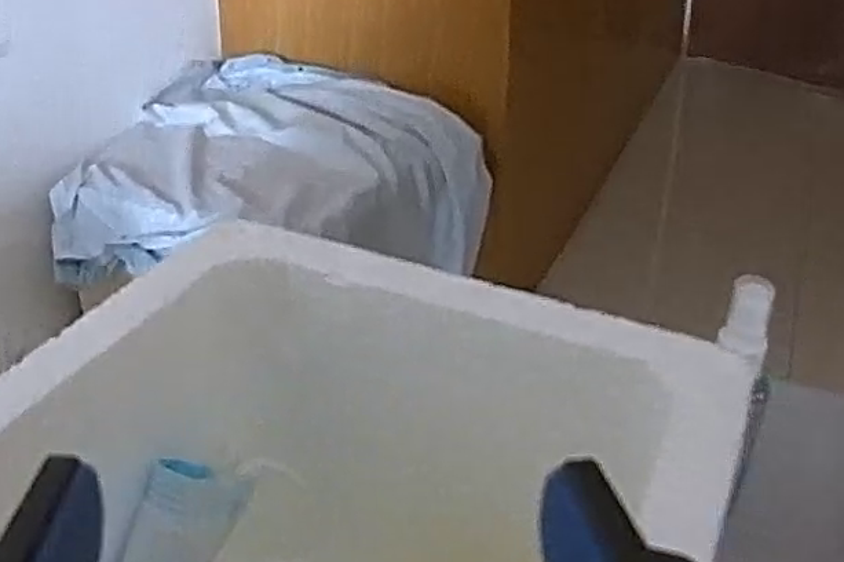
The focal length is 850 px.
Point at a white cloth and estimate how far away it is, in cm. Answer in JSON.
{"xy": [252, 139], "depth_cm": 135.3}
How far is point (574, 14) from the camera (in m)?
1.653
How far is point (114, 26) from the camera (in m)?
1.351
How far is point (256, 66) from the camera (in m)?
1.534
